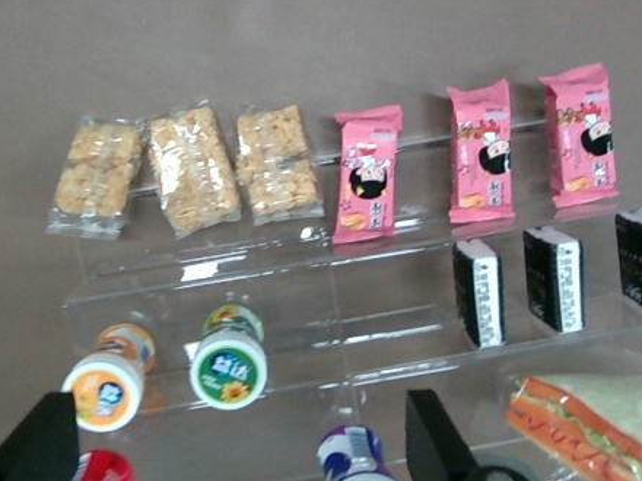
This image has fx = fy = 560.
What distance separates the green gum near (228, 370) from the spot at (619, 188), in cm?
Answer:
43.8
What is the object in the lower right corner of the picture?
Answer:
It is a sandwich with a visible filling, apparently in clear wrapping.
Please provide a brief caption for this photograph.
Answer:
Packaged snacks on a clear tiered rack
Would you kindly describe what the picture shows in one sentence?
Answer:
Between two black gripper fingers, a transparent tiered stand is seen holding assorted packaged goods, including pink packets, small lidded bottles and black boxes, against a plain grey-brown surface.
